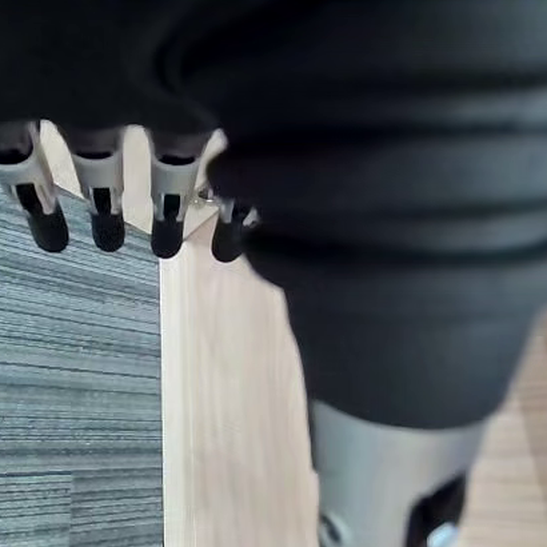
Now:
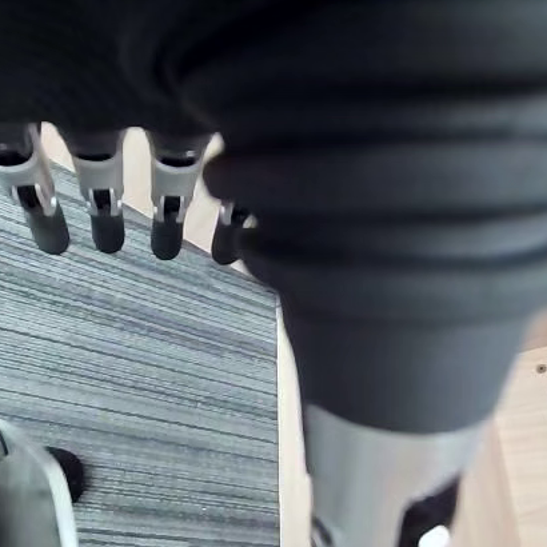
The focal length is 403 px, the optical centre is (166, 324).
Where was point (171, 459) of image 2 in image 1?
[52, 402]
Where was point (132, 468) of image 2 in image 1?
[11, 414]
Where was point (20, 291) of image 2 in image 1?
out of view
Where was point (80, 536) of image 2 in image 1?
out of view
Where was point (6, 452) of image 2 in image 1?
moved
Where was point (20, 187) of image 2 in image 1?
on the gripper
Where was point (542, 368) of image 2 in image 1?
hidden
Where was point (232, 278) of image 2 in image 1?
hidden
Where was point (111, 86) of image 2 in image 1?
on the gripper
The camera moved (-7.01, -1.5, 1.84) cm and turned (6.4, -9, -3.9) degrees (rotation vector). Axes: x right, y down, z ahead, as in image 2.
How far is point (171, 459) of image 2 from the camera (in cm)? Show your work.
Same point in image 1: (52, 402)
Lens distortion: small
Corrected for the turn = (52, 402) rotated by (-6.4, 9, 3.9) degrees = (109, 441)
Shift in x = 109 - 171 = -62 px
Pixels from centre = 109 - 166 = -57 px
Depth = (focal length × move right - pixels from centre × move ahead) / shift = (403 × (-7.01) - (-57) × 1.84) / (-62) = (-2825.03 - (-104.88)) / (-62) = -2720.15 / (-62) = 43.9 cm
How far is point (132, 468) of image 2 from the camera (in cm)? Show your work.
Same point in image 1: (11, 414)
Lens distortion: small
Corrected for the turn = (11, 414) rotated by (-6.4, 9, 3.9) degrees = (70, 449)
Shift in x = 70 - 132 = -62 px
Pixels from centre = 70 - 166 = -96 px
Depth = (focal length × move right - pixels from centre × move ahead) / shift = (403 × (-7.01) - (-96) × 1.84) / (-62) = (-2825.03 - (-176.64)) / (-62) = -2648.39 / (-62) = 42.7 cm
